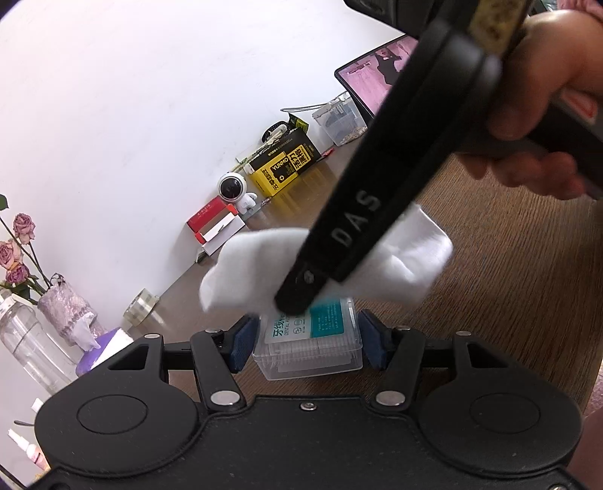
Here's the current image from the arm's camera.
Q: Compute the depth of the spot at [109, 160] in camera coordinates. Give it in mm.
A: About 567 millimeters
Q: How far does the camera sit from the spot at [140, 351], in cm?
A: About 8.0 centimeters
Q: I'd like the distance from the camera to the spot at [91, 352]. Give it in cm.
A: About 30.3 centimeters
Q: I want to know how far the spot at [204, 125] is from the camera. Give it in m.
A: About 0.668 meters
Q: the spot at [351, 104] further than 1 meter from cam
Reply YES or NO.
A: NO
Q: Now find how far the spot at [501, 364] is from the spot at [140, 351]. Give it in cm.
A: About 11.8 centimeters
